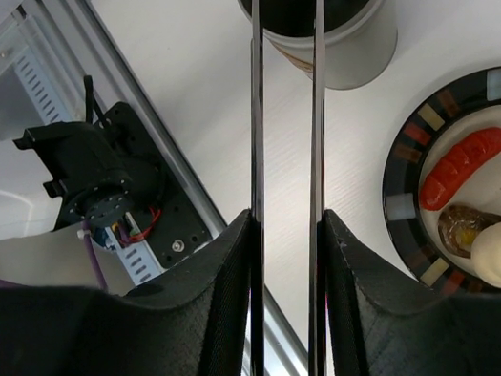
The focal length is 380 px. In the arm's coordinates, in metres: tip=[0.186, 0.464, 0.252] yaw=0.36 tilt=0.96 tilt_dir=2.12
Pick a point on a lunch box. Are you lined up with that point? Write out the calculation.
Lunch box: pixel (359, 37)
Spot straight below the gripper: (350, 197)
Error right in the image ≈ 0.020 m
Error up in the image ≈ 0.112 m
Image right, in the arm's axes = (cos(yaw), sin(yaw)) = (cos(0.36), sin(0.36)) = (0.936, 0.352)
Image up, in the arm's axes = (-sin(yaw), cos(yaw)) = (-0.352, 0.936)
Move = error right × image right + error up × image up = 0.020 × (0.936, 0.352) + 0.112 × (-0.352, 0.936) = (-0.021, 0.112) m
Goal = tip + move = (0.186, 0.464) + (-0.021, 0.112) = (0.165, 0.576) m
Distance to move = √((-0.021)² + 0.112²) = 0.114 m
Lined up (within 0.02 m)? 0.114 ≥ 0.02, so no
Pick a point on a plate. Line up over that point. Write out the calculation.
Plate: pixel (402, 208)
Spot straight below the gripper: (350, 197)
Error right in the image ≈ 0.050 m
Error up in the image ≈ -0.009 m
Image right, in the arm's axes = (cos(yaw), sin(yaw)) = (cos(0.36), sin(0.36)) = (0.936, 0.352)
Image up, in the arm's axes = (-sin(yaw), cos(yaw)) = (-0.352, 0.936)
Move = error right × image right + error up × image up = 0.050 × (0.936, 0.352) + (-0.009) × (-0.352, 0.936) = (0.050, 0.009) m
Goal = tip + move = (0.186, 0.464) + (0.050, 0.009) = (0.236, 0.473) m
Distance to move = √(0.050² + 0.009²) = 0.051 m
Lined up to begin with (within 0.02 m)? 0.051 ≥ 0.02, so no
